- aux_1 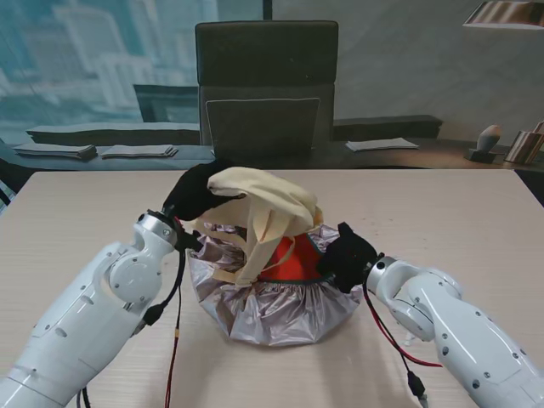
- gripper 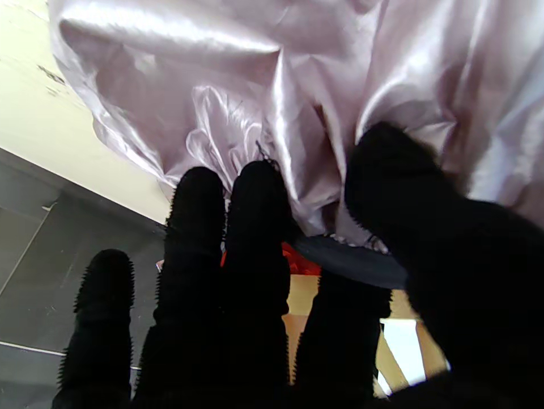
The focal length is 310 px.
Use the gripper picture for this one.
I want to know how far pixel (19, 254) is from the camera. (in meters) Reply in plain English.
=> About 0.402 m from the camera.
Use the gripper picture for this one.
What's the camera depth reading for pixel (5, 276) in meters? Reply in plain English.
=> That's 0.389 m.
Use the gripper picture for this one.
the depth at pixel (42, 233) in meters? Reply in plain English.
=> I'd estimate 0.422 m.
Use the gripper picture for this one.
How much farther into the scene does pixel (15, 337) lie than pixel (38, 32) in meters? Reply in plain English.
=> by 0.217 m
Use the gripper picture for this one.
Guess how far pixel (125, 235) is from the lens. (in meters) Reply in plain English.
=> That's 0.503 m.
